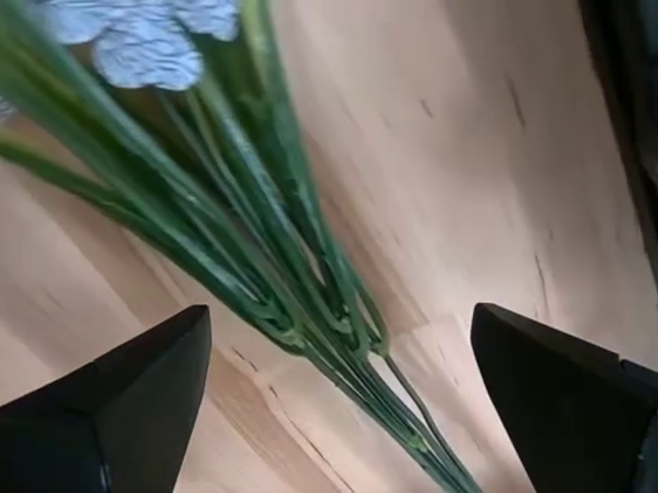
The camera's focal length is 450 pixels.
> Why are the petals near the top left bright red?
They aren't bright red; they're a pale bluish lavender.
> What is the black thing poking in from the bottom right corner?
It looks like one of the gripper's fingers.
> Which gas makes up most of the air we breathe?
Nitrogen
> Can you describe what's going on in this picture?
A bunch of green stems with pale lavender petals lies diagonally across a light wooden surface. Two black gripper fingers reach in from the lower corners, on either side of the stems. A dark object is partly visible at the upper right edge.
> How far back from the lens is the surface at x=325, y=237?
About 12.2 centimeters.
> From the surface at x=2, y=155, how far is the green stems at pixel x=269, y=260?
About 7.9 centimeters.
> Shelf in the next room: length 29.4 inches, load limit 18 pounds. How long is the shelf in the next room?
The shelf in the next room is 29.4 inches long.
